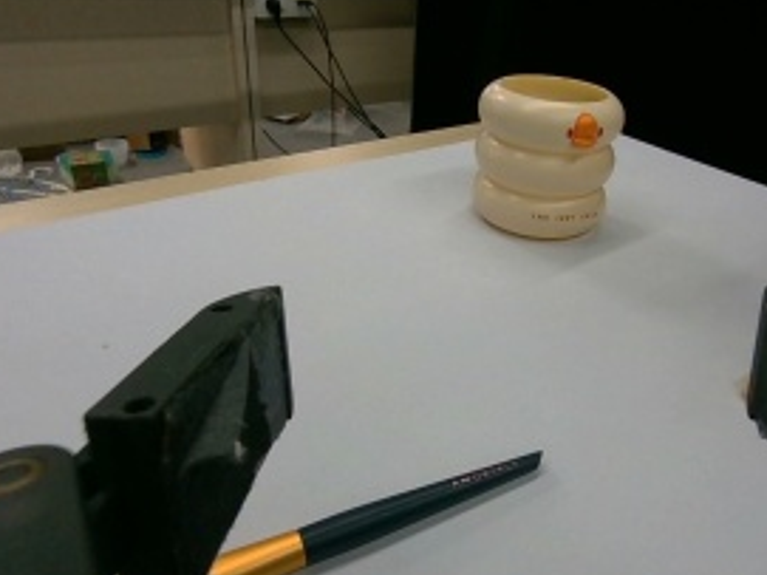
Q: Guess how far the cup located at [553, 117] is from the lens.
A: about 39.8 centimetres
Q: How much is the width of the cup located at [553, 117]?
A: about 9.5 centimetres
